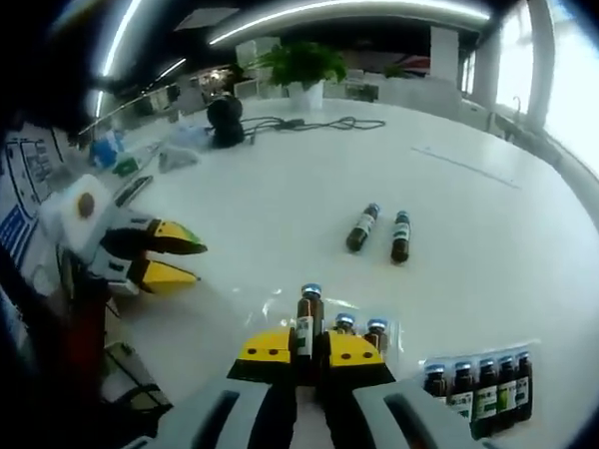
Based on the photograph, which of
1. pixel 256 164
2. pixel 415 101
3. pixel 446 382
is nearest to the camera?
pixel 446 382

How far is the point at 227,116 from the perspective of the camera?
1.525 ft

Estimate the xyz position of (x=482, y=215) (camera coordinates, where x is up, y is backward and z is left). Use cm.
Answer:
(1.6, -22.7, -27.1)

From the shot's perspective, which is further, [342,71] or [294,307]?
[342,71]

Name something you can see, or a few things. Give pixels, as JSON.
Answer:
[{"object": "clear box", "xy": [391, 347]}]

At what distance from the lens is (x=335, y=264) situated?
20.1cm

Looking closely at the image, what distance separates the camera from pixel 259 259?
0.707ft

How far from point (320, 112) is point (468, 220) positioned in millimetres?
677

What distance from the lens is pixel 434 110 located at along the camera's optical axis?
121.2cm

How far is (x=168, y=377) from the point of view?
0.394ft

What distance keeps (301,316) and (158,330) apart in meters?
0.16

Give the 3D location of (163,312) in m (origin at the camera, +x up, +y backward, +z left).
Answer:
(-0.089, -0.171, 0.143)

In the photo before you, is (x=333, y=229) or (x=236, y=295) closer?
(x=236, y=295)

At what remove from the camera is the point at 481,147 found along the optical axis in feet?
1.48

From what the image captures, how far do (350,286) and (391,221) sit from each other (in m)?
0.11

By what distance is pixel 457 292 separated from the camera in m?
0.15

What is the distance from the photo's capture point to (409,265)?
0.614 ft

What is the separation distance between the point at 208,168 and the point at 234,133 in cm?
14.2
